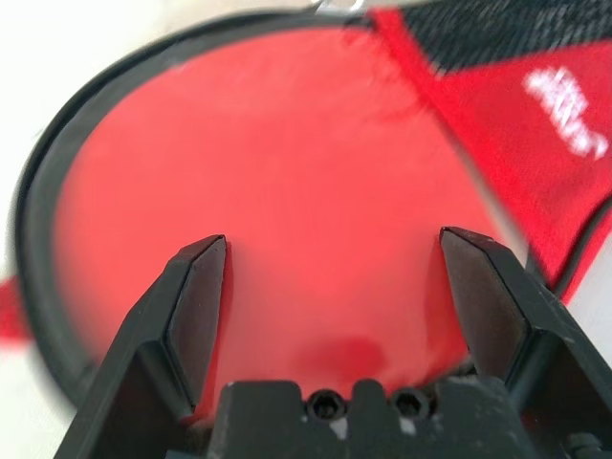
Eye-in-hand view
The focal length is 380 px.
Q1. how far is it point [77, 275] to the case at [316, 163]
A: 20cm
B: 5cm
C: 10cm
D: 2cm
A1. C: 10cm

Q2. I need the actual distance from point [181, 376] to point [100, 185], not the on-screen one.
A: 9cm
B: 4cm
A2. A: 9cm

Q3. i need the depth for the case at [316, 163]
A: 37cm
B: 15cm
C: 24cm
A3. B: 15cm

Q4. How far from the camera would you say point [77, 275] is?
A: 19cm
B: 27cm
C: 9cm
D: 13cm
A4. D: 13cm

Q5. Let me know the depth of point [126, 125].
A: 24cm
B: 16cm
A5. B: 16cm

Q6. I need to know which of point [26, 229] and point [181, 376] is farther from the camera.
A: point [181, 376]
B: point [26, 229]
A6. B: point [26, 229]

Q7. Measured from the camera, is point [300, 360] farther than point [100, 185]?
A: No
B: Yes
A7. A: No

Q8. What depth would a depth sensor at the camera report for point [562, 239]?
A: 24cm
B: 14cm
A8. B: 14cm

